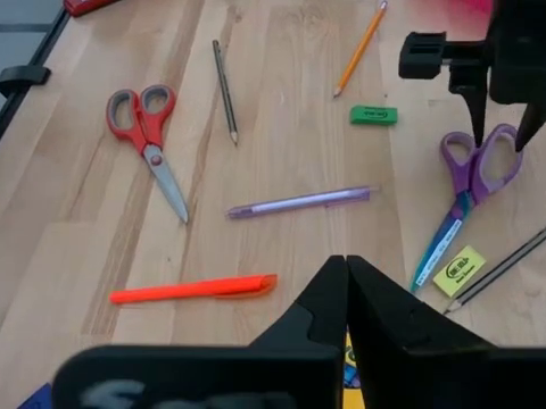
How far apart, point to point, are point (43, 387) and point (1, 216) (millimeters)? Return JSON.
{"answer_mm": 176}
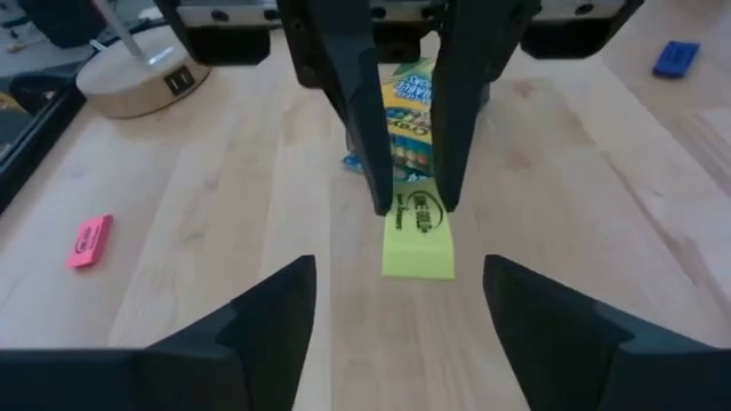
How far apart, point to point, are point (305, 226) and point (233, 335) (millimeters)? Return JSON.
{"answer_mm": 191}
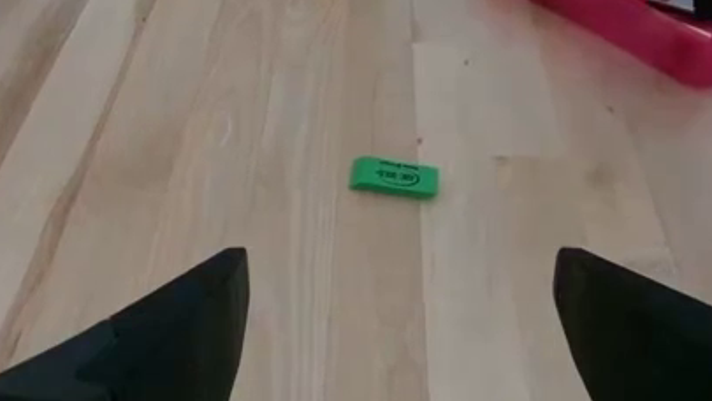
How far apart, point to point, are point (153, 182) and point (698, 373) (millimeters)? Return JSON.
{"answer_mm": 287}
